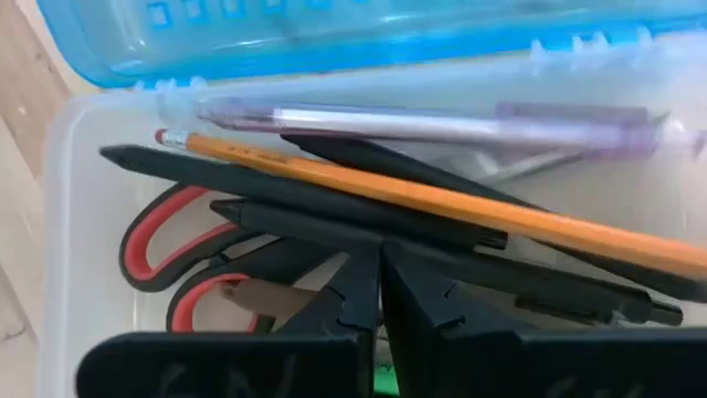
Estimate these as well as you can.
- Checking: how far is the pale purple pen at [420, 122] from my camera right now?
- 0.116 m
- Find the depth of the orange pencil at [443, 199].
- 0.104 m
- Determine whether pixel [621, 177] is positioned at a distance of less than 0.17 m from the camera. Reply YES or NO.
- YES
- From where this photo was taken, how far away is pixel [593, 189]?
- 0.118 m
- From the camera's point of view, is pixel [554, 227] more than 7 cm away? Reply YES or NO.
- YES
